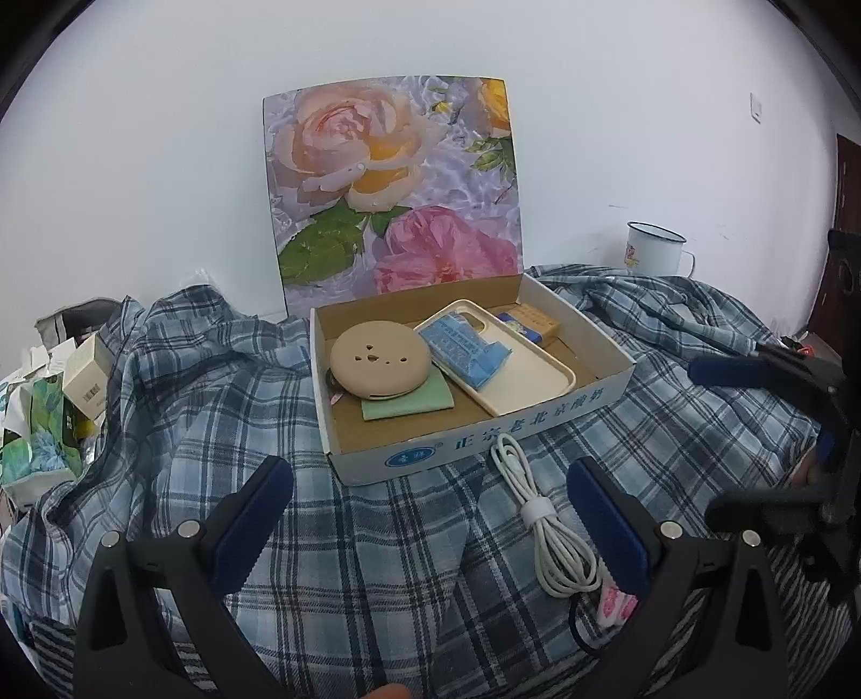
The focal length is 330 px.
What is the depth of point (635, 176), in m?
0.449
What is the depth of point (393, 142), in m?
0.314
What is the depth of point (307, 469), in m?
0.214
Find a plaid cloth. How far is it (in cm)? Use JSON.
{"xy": [408, 581], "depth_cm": 14.4}
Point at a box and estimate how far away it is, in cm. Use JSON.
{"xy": [390, 447], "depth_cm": 18.1}
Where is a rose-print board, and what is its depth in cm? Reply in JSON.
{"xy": [393, 178], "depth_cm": 33.1}
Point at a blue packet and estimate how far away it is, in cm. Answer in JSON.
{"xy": [456, 346], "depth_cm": 26.2}
